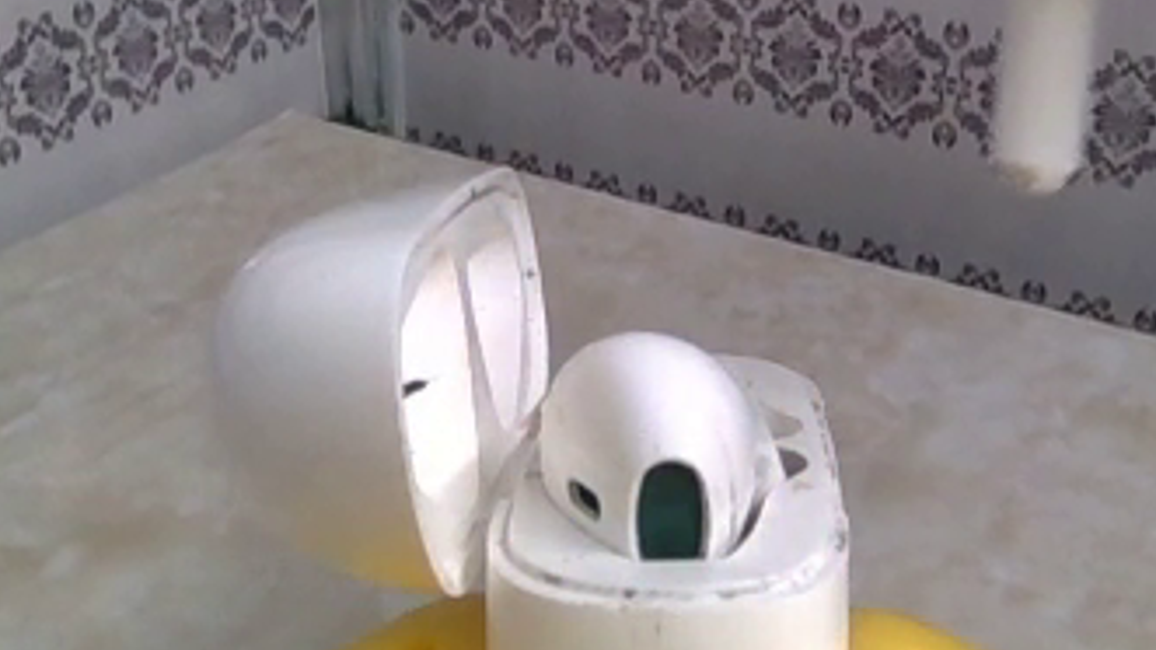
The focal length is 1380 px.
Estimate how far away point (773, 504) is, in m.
0.076
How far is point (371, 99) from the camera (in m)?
0.898
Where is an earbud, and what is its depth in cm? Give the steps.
Location: (654, 442)
Opposite edges: (550, 396), (759, 501)
Size in the image = √((759 − 550)² + (501 − 396)²) = 234 px
Physical size ≈ 1.3 cm
Depth = focal length × physical size / size in the image = 1380 × 1.3 / 234 = 7.7 cm
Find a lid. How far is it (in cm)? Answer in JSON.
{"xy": [382, 337], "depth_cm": 6.9}
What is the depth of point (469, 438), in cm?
7.7
